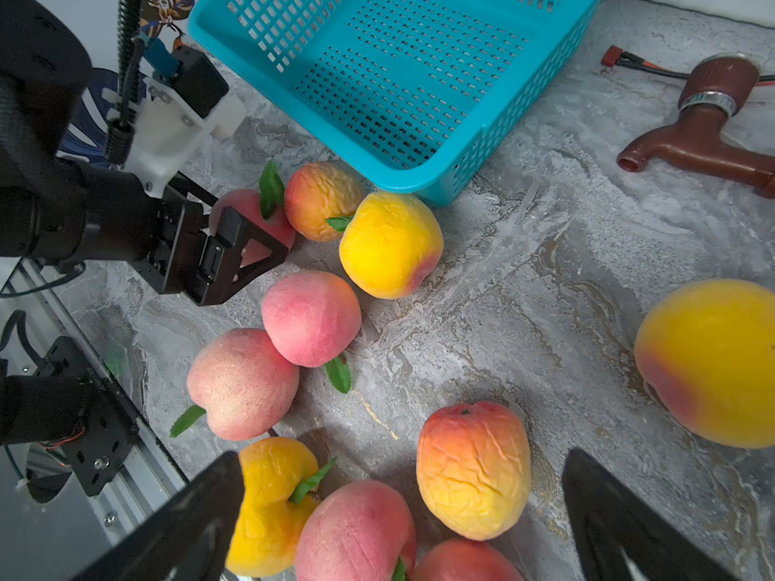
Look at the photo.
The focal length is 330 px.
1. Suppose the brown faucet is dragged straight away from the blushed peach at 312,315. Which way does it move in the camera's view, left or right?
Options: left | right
right
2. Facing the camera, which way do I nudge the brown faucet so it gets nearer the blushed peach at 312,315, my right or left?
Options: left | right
right
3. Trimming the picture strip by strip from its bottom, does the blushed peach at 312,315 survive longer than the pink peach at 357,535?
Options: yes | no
yes
